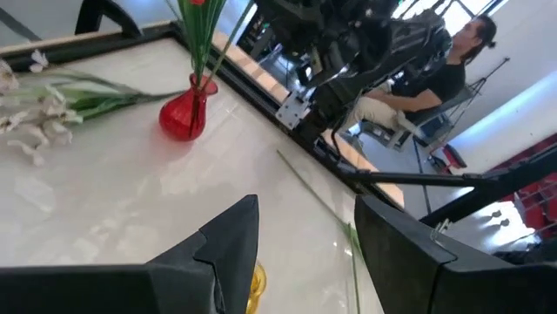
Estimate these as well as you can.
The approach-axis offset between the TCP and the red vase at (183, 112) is 31.6 cm.
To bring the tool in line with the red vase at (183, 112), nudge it left.
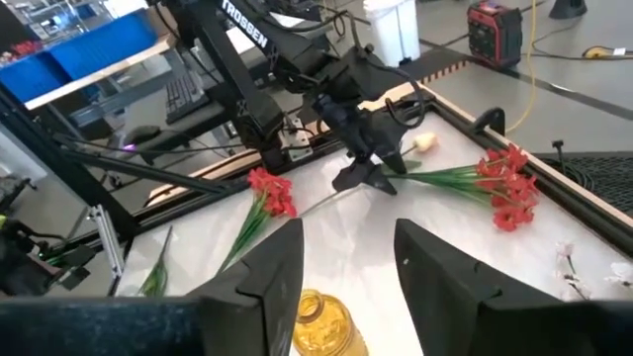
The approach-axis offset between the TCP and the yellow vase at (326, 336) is 13.7 cm.
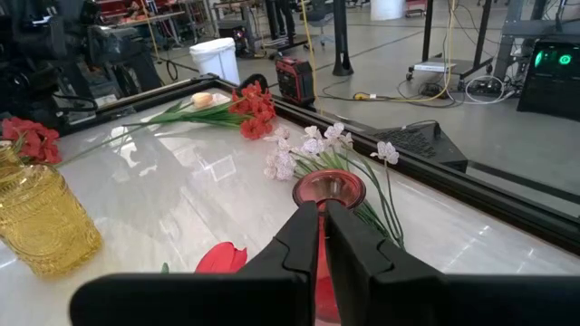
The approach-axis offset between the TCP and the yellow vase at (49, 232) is 12.7 cm.
